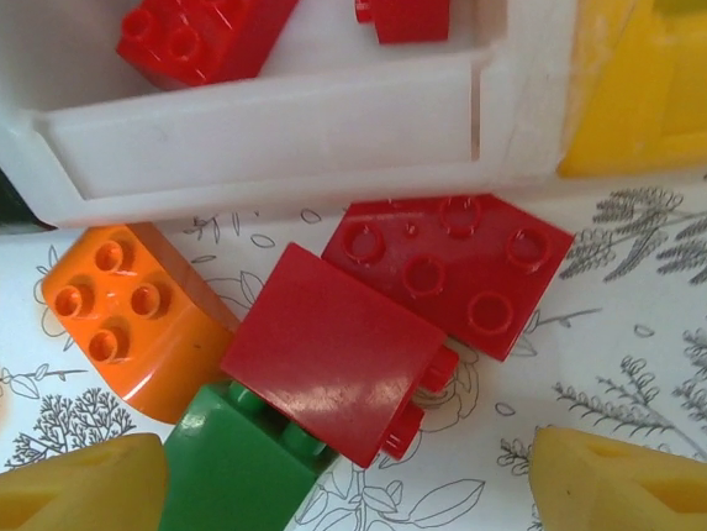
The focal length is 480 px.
<question>Give the depth of the table at (x=636, y=346) relative to the camera. No need to be exact. Write numbers in words.</question>
<answer>Five inches.</answer>
<question>Give the depth of the surface at (x=596, y=427) relative to the camera. No need to be exact. Write numbers in words.</question>
<answer>Five inches.</answer>
<question>Give the depth of the surface at (x=515, y=516) relative to the camera. No need to be exact. Write numbers in words.</question>
<answer>Five inches.</answer>
<question>Give the depth of the white bin at (x=264, y=136) relative to the camera. No need to be exact. Write numbers in words.</question>
<answer>Four inches.</answer>
<question>Give the depth of the surface at (x=32, y=490) relative to the camera. No need to be exact. Write numbers in words.</question>
<answer>Three inches.</answer>
<question>Give the depth of the surface at (x=151, y=530) relative to the camera. No need to be exact. Write numbers in words.</question>
<answer>Three inches.</answer>
